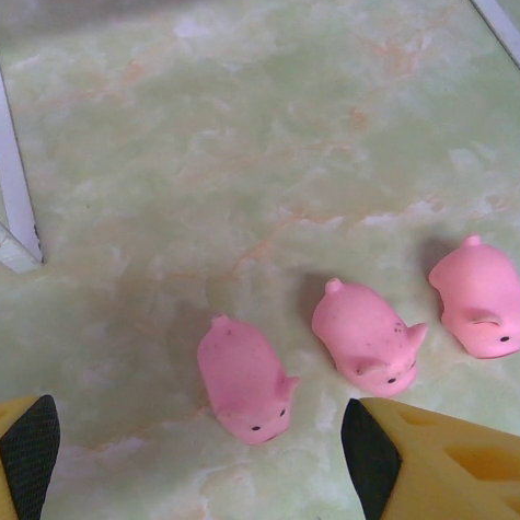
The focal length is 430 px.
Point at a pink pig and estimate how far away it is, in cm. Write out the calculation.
Position in the image: (249, 385)
Opposite edges: (207, 335), (283, 431)
Apparent span = √((283 - 207)² + (431 - 335)²) = 122 px
True span ≈ 4.5 cm
Distance = focal length × true span / apparent span = 430 × 4.5 / 122 = 15.9 cm
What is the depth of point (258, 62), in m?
0.235
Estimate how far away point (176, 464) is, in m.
0.168
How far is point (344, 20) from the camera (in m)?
0.246
